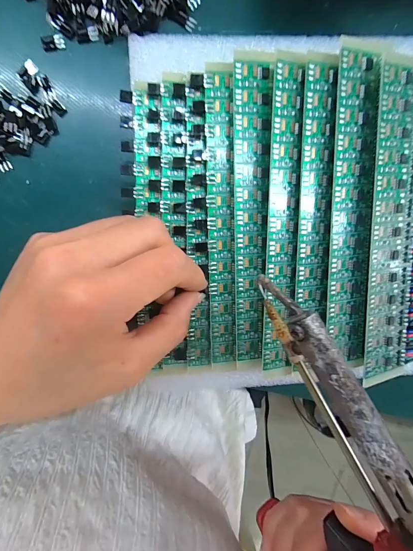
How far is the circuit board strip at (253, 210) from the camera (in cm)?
15.2
